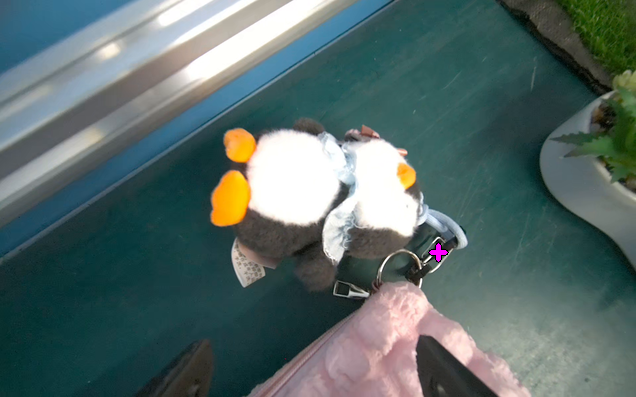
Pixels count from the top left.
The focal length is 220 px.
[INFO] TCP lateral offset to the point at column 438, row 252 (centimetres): 9 to the right
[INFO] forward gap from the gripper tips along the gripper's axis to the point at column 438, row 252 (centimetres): 7
